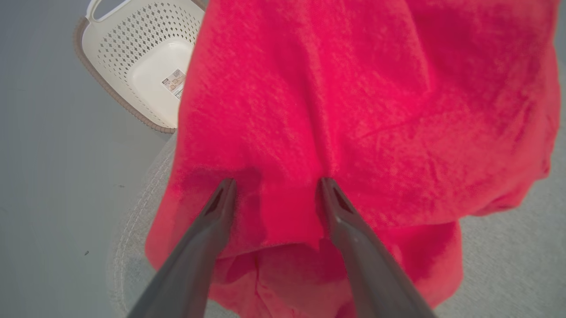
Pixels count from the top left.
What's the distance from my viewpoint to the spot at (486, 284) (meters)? Roughly 0.182 m.
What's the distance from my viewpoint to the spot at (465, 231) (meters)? Roughly 0.184 m.
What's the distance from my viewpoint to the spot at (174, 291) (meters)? Roughly 0.056 m.
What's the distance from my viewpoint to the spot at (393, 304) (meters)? Roughly 0.053 m.
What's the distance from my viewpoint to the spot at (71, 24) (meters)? Roughly 0.390 m.
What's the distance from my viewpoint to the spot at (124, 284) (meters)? Roughly 0.152 m.
